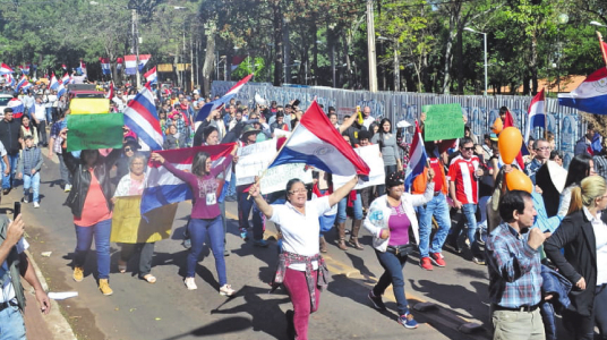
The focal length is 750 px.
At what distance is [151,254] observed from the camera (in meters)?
9.29

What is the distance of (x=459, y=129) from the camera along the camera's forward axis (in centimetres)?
1024

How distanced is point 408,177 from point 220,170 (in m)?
2.22

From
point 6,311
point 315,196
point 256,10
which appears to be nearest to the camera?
point 6,311

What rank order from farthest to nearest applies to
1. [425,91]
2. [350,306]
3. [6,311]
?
[425,91], [350,306], [6,311]

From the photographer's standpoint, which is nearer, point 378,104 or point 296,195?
point 296,195

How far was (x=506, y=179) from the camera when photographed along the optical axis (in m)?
5.97

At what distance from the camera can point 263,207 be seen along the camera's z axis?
650 centimetres

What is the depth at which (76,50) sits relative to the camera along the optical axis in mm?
76822

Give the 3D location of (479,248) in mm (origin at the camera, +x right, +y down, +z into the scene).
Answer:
(2391, 1069, 10118)

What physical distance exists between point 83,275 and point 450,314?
4626 mm

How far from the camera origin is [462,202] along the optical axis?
1007cm

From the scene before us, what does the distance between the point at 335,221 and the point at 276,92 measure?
2126 centimetres

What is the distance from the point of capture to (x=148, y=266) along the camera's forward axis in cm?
932

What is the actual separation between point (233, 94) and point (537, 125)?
484 centimetres

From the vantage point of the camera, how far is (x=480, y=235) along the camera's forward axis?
1016 centimetres

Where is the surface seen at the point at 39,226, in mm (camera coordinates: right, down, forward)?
(-4521, 958, 12764)

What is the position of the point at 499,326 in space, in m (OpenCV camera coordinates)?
(1.31, 1.04, 4.95)

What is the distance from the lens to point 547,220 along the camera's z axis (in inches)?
277

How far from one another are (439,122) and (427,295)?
106 inches

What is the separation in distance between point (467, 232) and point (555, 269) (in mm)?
4144

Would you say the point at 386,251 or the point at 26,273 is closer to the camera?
the point at 26,273
